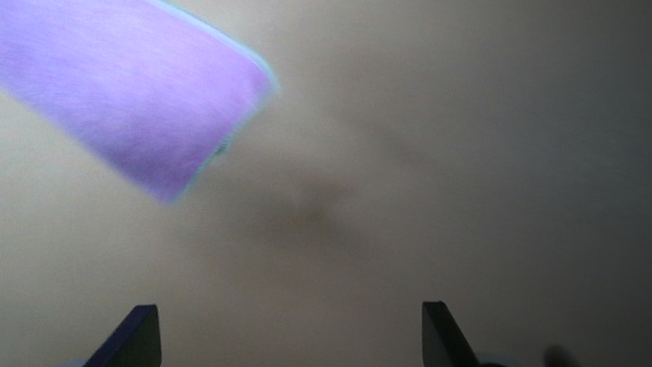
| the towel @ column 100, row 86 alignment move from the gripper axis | 10 cm to the left / 8 cm up |
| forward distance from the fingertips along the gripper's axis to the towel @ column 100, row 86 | 6 cm |
